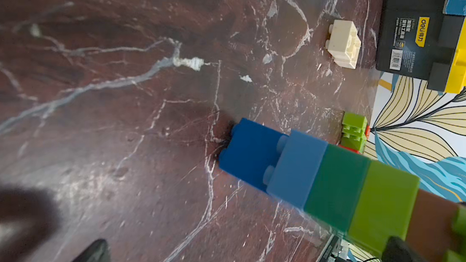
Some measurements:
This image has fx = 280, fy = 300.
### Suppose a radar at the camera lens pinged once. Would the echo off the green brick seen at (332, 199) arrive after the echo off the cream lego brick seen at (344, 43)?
no

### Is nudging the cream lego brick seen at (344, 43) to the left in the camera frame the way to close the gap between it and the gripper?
yes

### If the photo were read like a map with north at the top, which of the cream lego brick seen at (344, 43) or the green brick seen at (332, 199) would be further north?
the cream lego brick

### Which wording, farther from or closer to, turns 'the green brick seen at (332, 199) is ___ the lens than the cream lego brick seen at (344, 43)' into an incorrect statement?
farther from

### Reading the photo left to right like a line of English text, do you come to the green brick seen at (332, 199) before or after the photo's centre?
after

